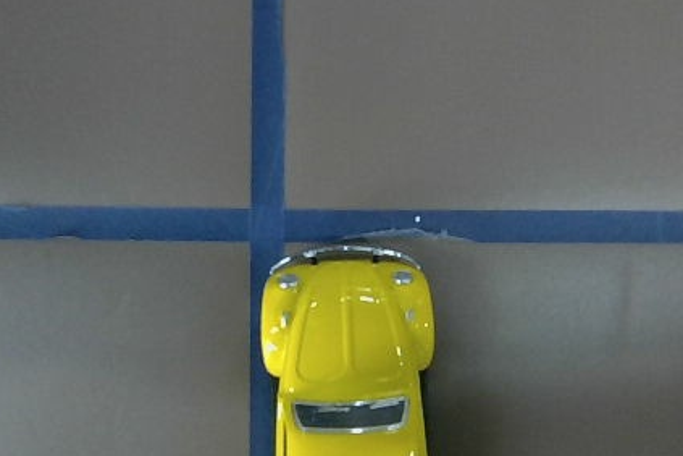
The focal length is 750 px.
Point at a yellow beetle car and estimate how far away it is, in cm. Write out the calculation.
Pixel: (344, 309)
Opposite edges: (276, 445), (425, 442)
Apparent size = sqrt((425 - 276)**2 + (445 - 442)**2) = 149 px
Physical size ~ 3.8 cm
Distance from the camera = focal length * physical size / apparent size = 750 * 3.8 / 149 = 19.1 cm
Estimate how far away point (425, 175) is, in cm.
22.1
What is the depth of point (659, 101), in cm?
22.1
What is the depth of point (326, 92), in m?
0.22
